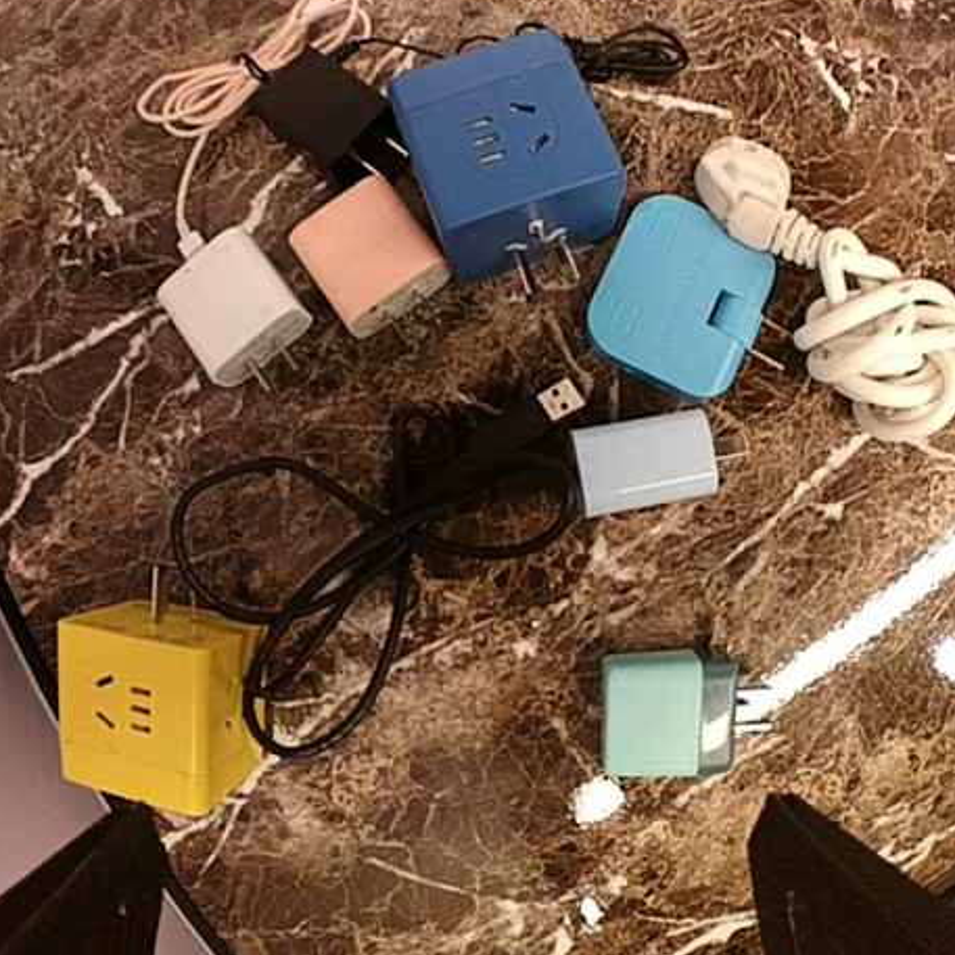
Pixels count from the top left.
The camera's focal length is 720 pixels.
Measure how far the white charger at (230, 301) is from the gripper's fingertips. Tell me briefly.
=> 20 centimeters away.
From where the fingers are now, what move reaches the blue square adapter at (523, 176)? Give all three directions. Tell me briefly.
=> The move is 2 centimeters right, 9 centimeters up and 15 centimeters forward.
